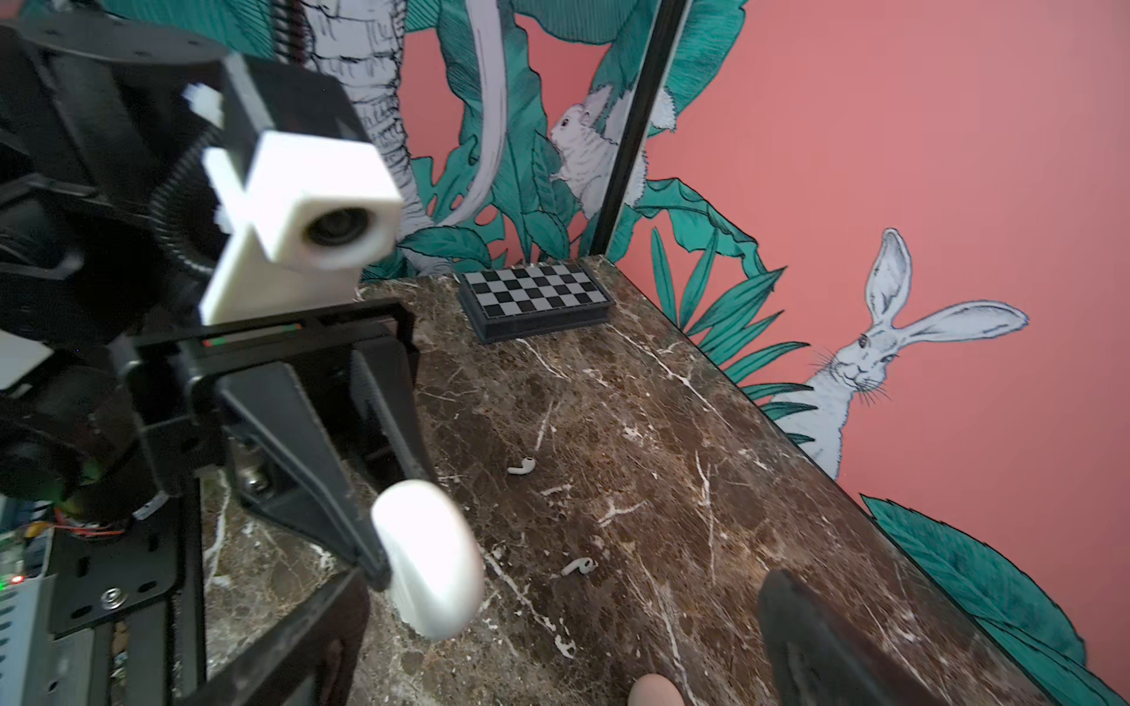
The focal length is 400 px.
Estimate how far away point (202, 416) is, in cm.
13.5
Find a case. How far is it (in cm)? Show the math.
Location: (428, 559)
Endpoints: (391, 568), (478, 546)
Size in pixels = sqrt((478 - 391)**2 + (568 - 546)**2) = 90 px
Actual size ~ 2.7 cm
Depth = focal length * actual size / size in pixels = 400 * 2.7 / 90 = 12.0 cm
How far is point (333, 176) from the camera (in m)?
0.105
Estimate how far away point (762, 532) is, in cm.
49.2
